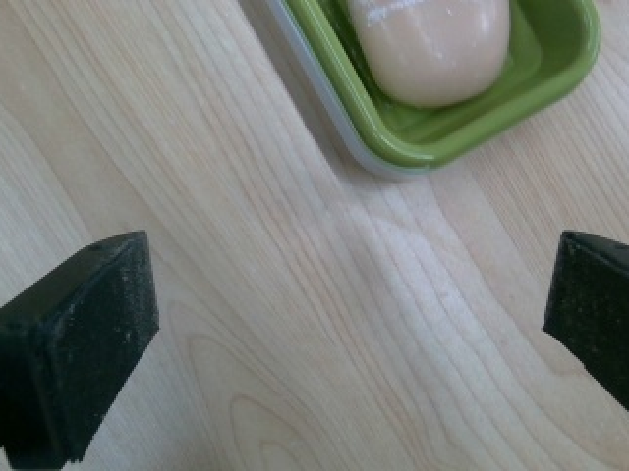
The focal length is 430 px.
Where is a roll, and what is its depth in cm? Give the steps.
Position in the image: (433, 44)
Endpoints: (364, 53), (506, 53)
Size in the image = 506 - 364 = 142 px
Physical size ≈ 4.9 cm
Depth = focal length · physical size / size in the image = 430 · 4.9 / 142 = 14.8 cm
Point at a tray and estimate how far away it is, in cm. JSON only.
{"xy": [543, 81], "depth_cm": 14.5}
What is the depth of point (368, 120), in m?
0.14
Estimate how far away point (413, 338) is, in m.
0.17
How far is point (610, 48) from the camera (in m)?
0.18
